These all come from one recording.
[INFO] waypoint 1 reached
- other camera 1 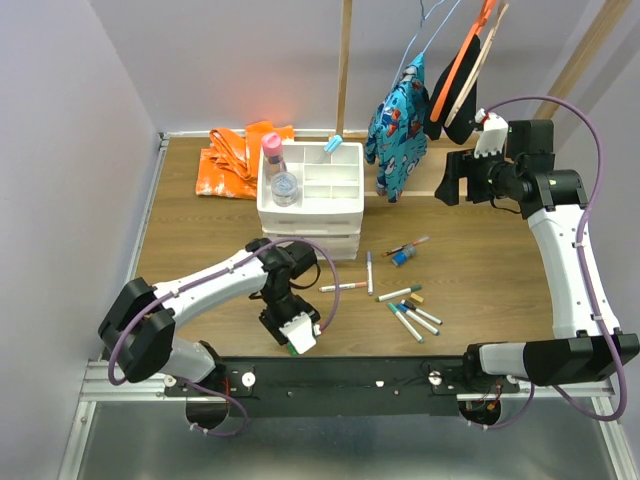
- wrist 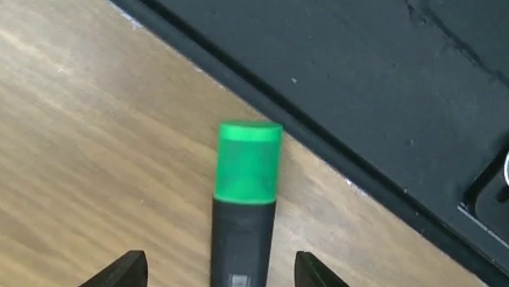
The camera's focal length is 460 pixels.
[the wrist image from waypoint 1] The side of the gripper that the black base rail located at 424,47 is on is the right.
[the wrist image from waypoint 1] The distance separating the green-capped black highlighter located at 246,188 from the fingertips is 4.7 cm.
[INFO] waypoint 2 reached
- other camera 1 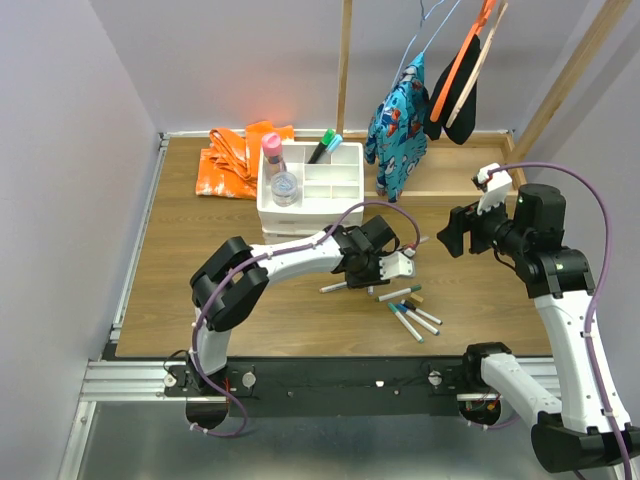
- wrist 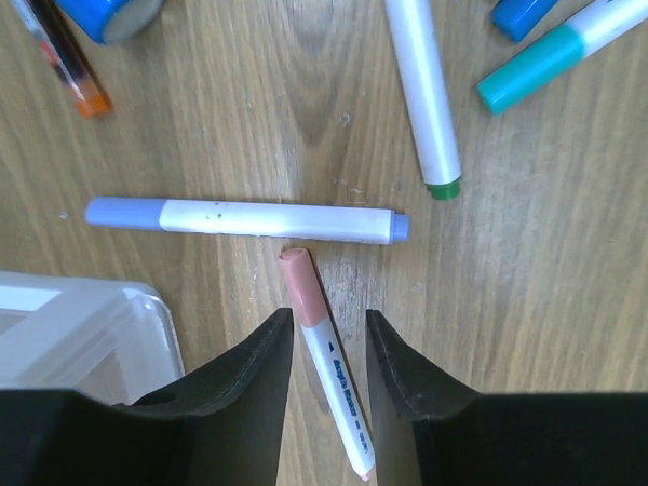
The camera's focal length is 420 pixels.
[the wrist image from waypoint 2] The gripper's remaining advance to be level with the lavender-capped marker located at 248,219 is 3.3 cm.
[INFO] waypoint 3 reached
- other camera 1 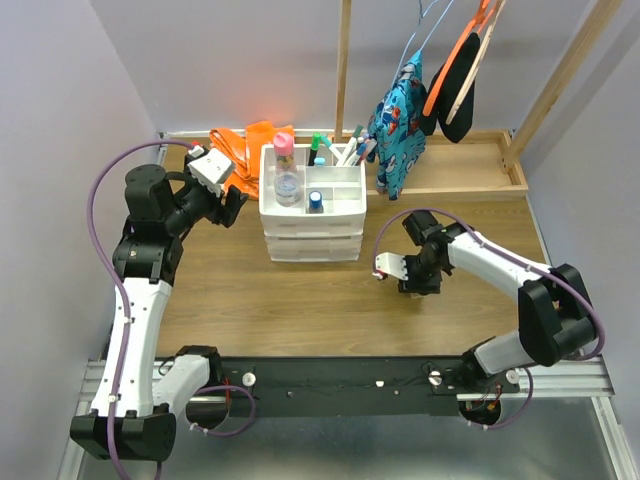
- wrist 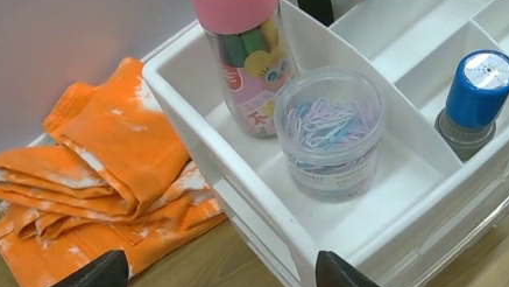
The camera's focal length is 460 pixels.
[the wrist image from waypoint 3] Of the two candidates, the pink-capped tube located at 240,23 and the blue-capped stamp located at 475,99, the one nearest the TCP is the pink-capped tube.
